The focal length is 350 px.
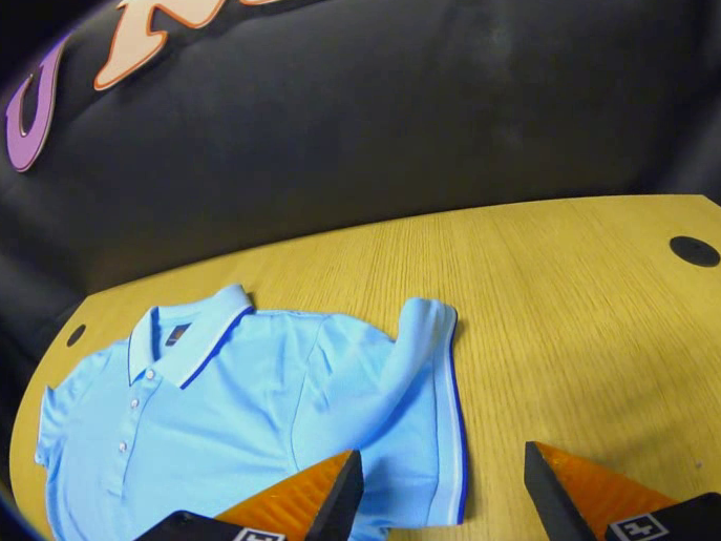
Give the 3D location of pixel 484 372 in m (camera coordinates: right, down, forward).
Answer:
(0.073, 0.070, 0.183)

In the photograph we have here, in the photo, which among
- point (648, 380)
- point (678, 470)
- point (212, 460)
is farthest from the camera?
point (212, 460)

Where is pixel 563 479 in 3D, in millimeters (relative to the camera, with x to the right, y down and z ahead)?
(70, 87, 83)

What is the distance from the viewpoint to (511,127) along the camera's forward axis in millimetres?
298

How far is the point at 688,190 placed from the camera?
0.294 metres

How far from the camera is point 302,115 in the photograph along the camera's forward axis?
315 millimetres

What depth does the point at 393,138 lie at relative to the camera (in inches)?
12.84

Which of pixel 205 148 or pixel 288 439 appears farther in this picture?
pixel 205 148

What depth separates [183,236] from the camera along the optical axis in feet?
1.435

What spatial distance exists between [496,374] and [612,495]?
118 millimetres

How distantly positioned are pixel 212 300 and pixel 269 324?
95 millimetres

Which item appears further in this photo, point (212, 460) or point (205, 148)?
point (205, 148)

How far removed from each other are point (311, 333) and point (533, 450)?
0.192 m

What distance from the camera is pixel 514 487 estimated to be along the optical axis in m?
0.115

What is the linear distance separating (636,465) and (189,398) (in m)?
0.312

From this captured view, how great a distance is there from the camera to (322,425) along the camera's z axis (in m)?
0.177

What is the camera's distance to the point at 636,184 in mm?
311

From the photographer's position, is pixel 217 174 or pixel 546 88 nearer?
pixel 546 88

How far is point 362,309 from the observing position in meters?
0.273

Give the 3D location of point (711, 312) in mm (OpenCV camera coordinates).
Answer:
(263, 27, 147)

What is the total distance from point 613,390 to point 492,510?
105 millimetres

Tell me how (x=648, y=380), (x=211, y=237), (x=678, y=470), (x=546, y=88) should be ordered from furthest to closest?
(x=211, y=237) > (x=546, y=88) > (x=648, y=380) > (x=678, y=470)

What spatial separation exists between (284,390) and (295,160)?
26.8 cm
